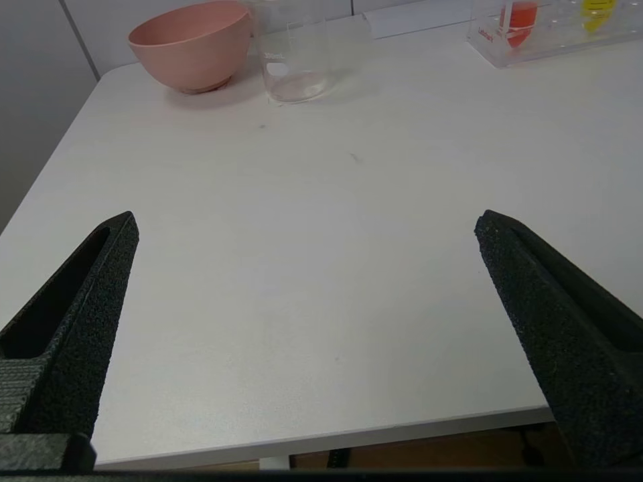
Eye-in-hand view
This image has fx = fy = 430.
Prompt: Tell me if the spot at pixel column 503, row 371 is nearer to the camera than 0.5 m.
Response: yes

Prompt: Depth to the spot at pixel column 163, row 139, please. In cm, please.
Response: 43 cm

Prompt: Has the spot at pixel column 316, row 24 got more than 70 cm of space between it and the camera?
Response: no

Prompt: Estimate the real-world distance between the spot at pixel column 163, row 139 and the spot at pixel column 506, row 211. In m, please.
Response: 0.33 m

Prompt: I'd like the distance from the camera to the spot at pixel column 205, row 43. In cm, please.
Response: 44 cm

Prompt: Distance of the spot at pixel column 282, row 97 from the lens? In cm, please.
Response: 46 cm

